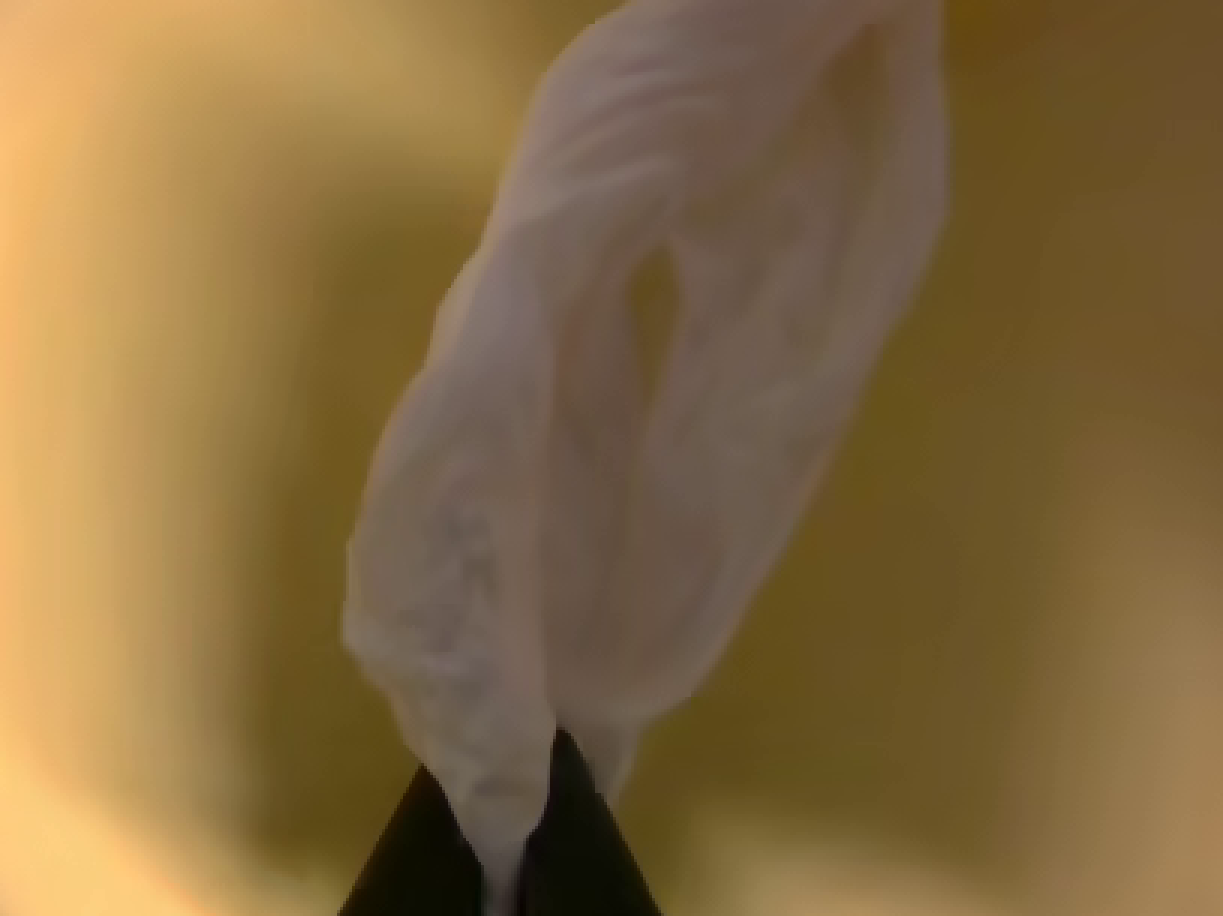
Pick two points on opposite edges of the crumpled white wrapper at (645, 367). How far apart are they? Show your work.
Actual span ~ 4.0 cm
Opposite edges: (458, 282), (833, 453)
Span in pixels = sqrt((833 - 458)**2 + (453 - 282)**2) = 412 px
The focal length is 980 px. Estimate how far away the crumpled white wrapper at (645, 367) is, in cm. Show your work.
Distance from the camera = focal length * actual span / span in pixels = 980 * 4.0 / 412 = 9.5 cm
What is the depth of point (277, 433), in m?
0.103
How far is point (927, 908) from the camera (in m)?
0.097
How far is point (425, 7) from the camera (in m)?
0.097
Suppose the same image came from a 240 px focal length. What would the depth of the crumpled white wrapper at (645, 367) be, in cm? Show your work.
Distance from the camera = focal length * actual span / span in pixels = 240 * 4.0 / 412 = 2.3 cm
